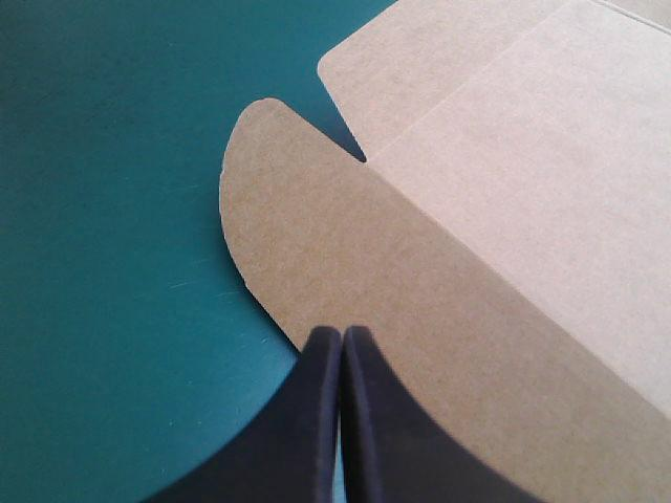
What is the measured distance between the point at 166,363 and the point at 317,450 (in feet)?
0.751

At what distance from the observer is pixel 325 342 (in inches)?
4.25

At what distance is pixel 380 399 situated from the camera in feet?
0.284

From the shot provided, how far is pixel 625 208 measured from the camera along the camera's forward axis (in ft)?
0.789

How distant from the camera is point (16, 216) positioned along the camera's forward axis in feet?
1.138

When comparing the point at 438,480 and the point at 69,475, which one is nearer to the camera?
the point at 438,480

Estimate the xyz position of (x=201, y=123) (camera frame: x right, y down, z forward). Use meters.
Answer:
(-0.103, -0.081, 0.403)

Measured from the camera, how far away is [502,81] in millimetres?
297

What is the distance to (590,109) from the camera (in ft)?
0.895

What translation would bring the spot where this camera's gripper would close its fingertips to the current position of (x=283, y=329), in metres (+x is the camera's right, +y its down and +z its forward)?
(-0.029, 0.024, 0.161)

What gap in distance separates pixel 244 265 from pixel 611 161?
0.205m

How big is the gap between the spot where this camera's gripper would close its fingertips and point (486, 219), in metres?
0.154

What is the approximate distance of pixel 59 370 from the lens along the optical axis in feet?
0.912

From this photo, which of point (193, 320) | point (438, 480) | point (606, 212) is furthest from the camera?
point (193, 320)

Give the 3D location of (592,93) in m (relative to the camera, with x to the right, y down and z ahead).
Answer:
(0.138, -0.071, 0.278)

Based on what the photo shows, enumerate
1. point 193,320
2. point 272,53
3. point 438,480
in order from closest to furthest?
point 438,480, point 193,320, point 272,53

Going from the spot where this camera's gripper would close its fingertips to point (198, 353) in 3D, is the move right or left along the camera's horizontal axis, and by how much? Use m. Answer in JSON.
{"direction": "left", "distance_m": 0.075}

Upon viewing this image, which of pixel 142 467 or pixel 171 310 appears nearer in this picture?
pixel 142 467

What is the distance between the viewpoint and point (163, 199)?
13.91 inches

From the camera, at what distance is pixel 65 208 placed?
351 mm

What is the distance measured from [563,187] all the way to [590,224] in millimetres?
23

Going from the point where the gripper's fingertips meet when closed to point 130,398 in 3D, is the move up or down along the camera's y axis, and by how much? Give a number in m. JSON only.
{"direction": "down", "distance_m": 0.055}

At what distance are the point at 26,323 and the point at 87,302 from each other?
1.31 inches

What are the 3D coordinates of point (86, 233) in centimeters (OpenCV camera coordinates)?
(-16.0, 0.4, 33.7)

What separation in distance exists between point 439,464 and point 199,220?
0.962 ft

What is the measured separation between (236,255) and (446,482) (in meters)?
0.265

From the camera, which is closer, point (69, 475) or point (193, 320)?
point (69, 475)
